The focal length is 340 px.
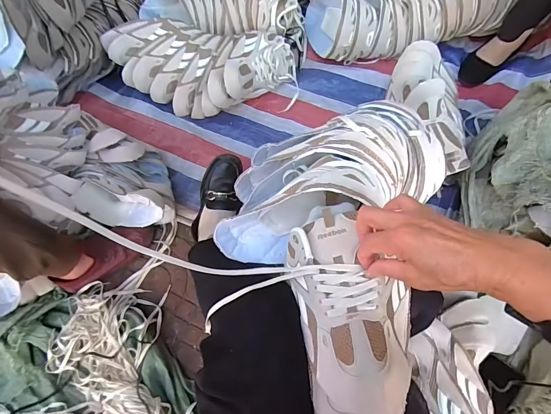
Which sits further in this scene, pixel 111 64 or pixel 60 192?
pixel 111 64

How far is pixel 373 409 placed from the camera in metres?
0.315

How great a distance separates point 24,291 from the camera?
735 mm

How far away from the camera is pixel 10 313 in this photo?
0.723 metres

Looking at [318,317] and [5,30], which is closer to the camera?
[318,317]

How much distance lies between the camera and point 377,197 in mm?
432

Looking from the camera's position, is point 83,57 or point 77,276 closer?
point 77,276

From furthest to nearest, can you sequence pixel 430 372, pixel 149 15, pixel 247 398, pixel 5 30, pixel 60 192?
1. pixel 149 15
2. pixel 5 30
3. pixel 60 192
4. pixel 430 372
5. pixel 247 398

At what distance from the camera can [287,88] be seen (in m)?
0.963

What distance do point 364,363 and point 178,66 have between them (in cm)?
80.1

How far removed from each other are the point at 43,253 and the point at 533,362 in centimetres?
94.6

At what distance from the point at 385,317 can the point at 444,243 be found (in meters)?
0.118

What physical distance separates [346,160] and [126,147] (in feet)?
1.772

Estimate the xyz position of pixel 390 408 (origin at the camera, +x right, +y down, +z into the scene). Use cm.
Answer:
(10.6, 18.6, 31.7)

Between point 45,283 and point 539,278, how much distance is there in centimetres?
88.4

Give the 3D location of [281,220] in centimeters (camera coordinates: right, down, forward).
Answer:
(1.0, 2.0, 52.4)

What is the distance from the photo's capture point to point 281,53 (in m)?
0.865

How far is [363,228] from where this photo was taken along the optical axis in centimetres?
36.2

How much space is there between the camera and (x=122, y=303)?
0.776 m

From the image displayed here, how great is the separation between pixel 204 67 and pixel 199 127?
15.9 cm

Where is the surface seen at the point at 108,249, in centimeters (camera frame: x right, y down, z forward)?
(-37.7, 9.7, 77.5)

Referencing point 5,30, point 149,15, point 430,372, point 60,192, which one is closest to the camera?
point 430,372

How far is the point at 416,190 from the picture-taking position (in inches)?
20.37
